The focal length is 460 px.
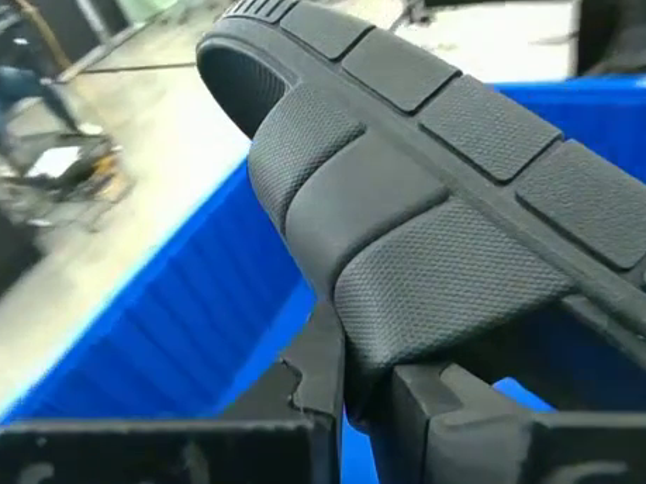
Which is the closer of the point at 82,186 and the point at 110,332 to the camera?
the point at 110,332

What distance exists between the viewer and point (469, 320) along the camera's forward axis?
75mm

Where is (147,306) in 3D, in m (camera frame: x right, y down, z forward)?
(-0.163, 0.059, 0.415)

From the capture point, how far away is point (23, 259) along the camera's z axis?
234.6 centimetres

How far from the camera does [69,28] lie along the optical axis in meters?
4.485

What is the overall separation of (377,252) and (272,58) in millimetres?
63

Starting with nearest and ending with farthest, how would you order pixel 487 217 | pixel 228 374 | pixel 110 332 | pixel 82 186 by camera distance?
pixel 487 217 < pixel 110 332 < pixel 228 374 < pixel 82 186

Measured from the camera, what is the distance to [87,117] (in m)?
3.342

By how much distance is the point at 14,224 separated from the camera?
7.494 feet

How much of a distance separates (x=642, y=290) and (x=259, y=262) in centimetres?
48.1

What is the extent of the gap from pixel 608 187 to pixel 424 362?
46 mm

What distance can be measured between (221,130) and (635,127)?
271.3 cm

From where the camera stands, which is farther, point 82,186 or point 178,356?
point 82,186

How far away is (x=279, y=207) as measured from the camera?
10.4 cm

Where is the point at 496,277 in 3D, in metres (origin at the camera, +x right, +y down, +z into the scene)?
(0.029, 0.006, 0.077)

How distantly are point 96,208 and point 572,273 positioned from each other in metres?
2.939

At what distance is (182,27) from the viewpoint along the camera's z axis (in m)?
4.650

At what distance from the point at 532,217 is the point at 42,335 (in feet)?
7.800

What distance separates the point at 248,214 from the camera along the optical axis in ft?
1.678

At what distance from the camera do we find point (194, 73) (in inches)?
145.20

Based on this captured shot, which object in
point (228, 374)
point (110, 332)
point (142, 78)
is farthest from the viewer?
point (142, 78)

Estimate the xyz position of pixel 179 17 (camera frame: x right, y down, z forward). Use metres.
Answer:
(-1.584, -2.472, 4.941)
